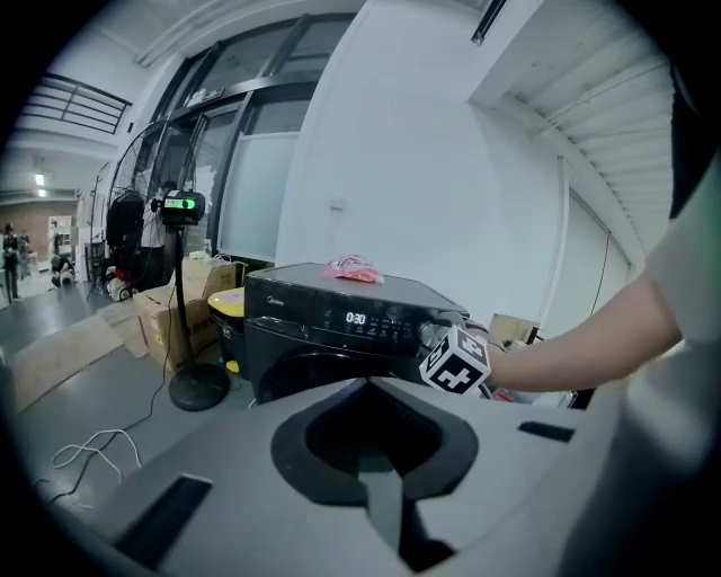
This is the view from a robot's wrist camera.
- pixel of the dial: (429, 333)
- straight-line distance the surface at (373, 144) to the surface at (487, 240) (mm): 1022
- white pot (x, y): not in frame
